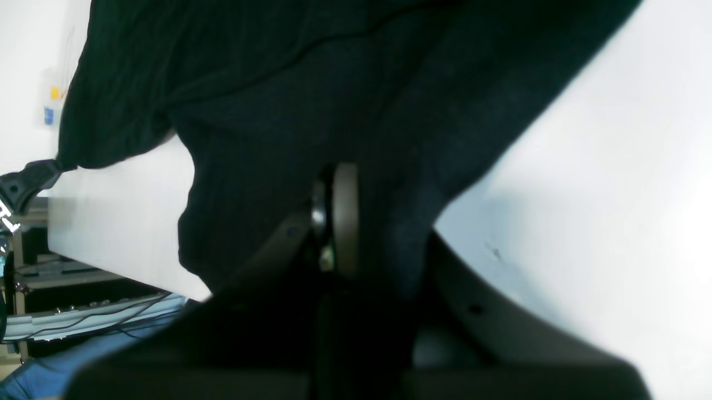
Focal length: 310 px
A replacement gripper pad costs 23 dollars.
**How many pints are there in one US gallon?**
8 pints

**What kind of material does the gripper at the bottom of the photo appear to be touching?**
Dark fabric

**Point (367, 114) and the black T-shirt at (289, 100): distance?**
about 6.4 cm

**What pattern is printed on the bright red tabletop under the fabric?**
The tabletop is white, not red, and it has no visible printed pattern.

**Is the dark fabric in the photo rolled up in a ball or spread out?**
It is spread out across the white surface.

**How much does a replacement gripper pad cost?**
23 dollars

